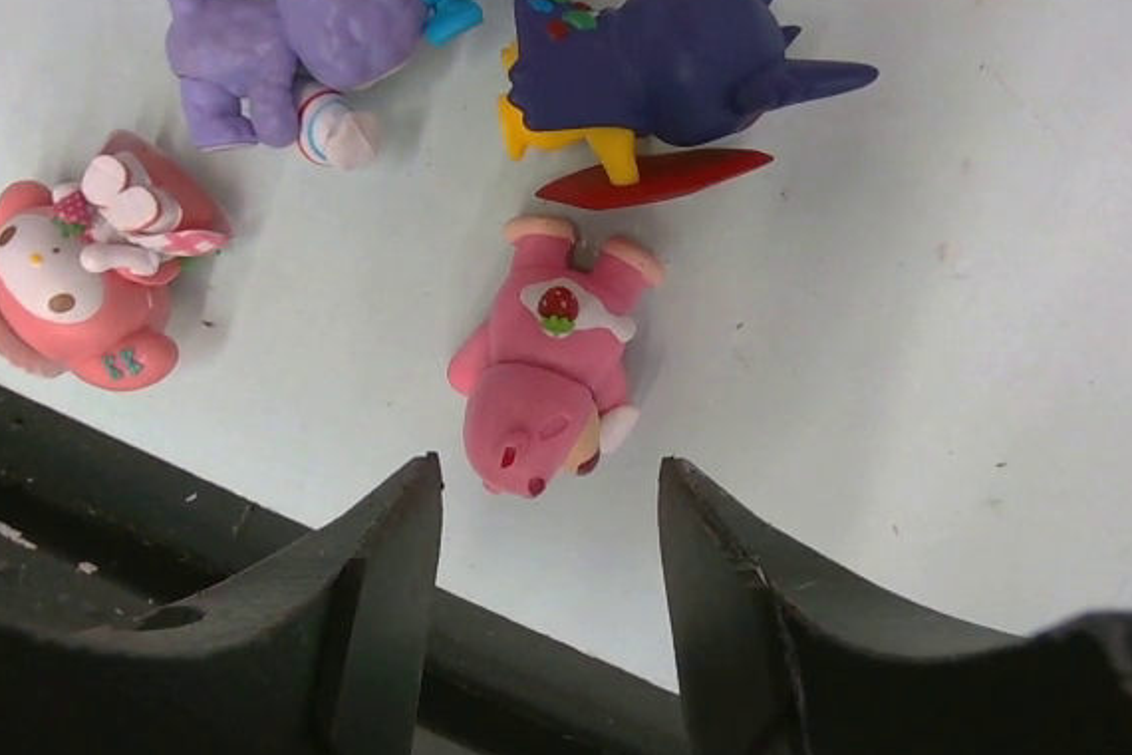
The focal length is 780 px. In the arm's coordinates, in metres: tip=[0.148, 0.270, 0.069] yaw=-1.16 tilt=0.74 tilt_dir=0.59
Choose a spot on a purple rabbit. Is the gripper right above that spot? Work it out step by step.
Purple rabbit: pixel (338, 16)
Where the gripper would land: (567, 449)
Offset right in the picture: about -0.044 m
Offset up in the picture: about 0.090 m
Picture right, in the arm's axes = (cos(yaw), sin(yaw)) = (cos(-1.16), sin(-1.16)) = (0.399, -0.917)
Picture up, in the arm's axes = (-sin(yaw), cos(yaw)) = (0.917, 0.399)
Move = offset right * picture right + offset up * picture up = -0.044 * (0.399, -0.917) + 0.090 * (0.917, 0.399) = (0.065, 0.076) m
New position = tip + move = (0.148, 0.270) + (0.065, 0.076) = (0.213, 0.346) m
Distance to move = sqrt(0.065^2 + 0.076^2) = 0.100 m
Lined up (within 0.02 m)? 0.100 >= 0.02, so no
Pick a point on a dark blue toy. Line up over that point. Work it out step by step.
Dark blue toy: pixel (676, 56)
Where the gripper would land: (567, 449)
Offset right in the picture: about 0.022 m
Offset up in the picture: about 0.081 m
Picture right, in the arm's axes = (cos(yaw), sin(yaw)) = (cos(-1.16), sin(-1.16)) = (0.399, -0.917)
Picture up, in the arm's axes = (-sin(yaw), cos(yaw)) = (0.917, 0.399)
Move = offset right * picture right + offset up * picture up = 0.022 * (0.399, -0.917) + 0.081 * (0.917, 0.399) = (0.083, 0.012) m
New position = tip + move = (0.148, 0.270) + (0.083, 0.012) = (0.231, 0.282) m
Distance to move = sqrt(0.083^2 + 0.012^2) = 0.084 m
Lined up to begin with (within 0.02 m)? 0.084 >= 0.02, so no
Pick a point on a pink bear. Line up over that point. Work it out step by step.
Pink bear: pixel (551, 364)
Where the gripper would land: (567, 449)
Offset right in the picture: about -0.005 m
Offset up in the picture: about 0.019 m
Picture right, in the arm's axes = (cos(yaw), sin(yaw)) = (cos(-1.16), sin(-1.16)) = (0.399, -0.917)
Picture up, in the arm's axes = (-sin(yaw), cos(yaw)) = (0.917, 0.399)
Move = offset right * picture right + offset up * picture up = -0.005 * (0.399, -0.917) + 0.019 * (0.917, 0.399) = (0.015, 0.012) m
New position = tip + move = (0.148, 0.270) + (0.015, 0.012) = (0.163, 0.282) m
Distance to move = sqrt(0.015^2 + 0.012^2) = 0.019 m
Lined up to begin with (within 0.02 m)? 0.019 < 0.02, so yes
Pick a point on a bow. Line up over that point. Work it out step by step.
Bow: pixel (132, 362)
Where the gripper would land: (567, 449)
Offset right in the picture: about -0.105 m
Offset up in the picture: about 0.019 m
Picture right, in the arm's axes = (cos(yaw), sin(yaw)) = (cos(-1.16), sin(-1.16)) = (0.399, -0.917)
Picture up, in the arm's axes = (-sin(yaw), cos(yaw)) = (0.917, 0.399)
Move = offset right * picture right + offset up * picture up = -0.105 * (0.399, -0.917) + 0.019 * (0.917, 0.399) = (-0.024, 0.104) m
New position = tip + move = (0.148, 0.270) + (-0.024, 0.104) = (0.124, 0.374) m
Distance to move = sqrt((-0.024)^2 + 0.104^2) = 0.107 m
Lined up to begin with (within 0.02 m)? 0.107 >= 0.02, so no
